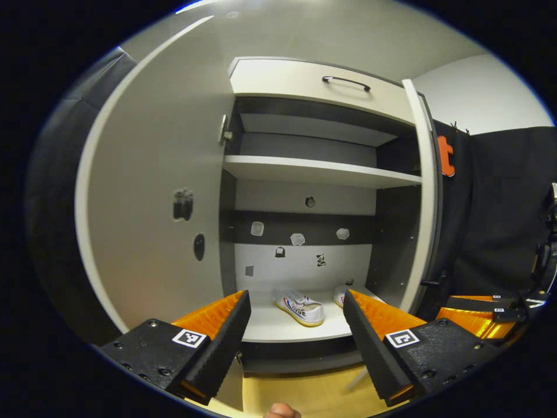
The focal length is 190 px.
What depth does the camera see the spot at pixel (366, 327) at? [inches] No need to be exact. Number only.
3
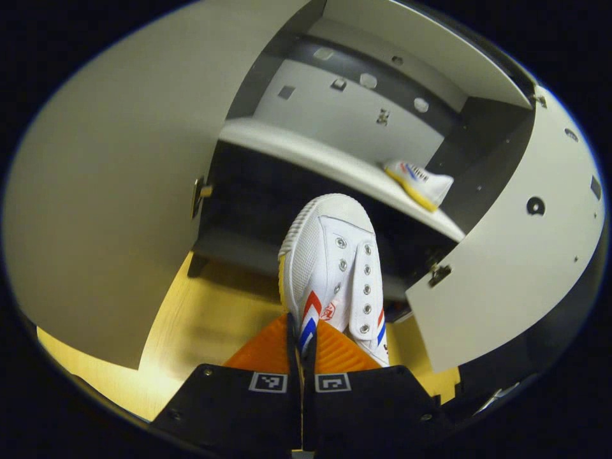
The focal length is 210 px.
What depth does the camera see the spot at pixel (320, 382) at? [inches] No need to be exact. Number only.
2
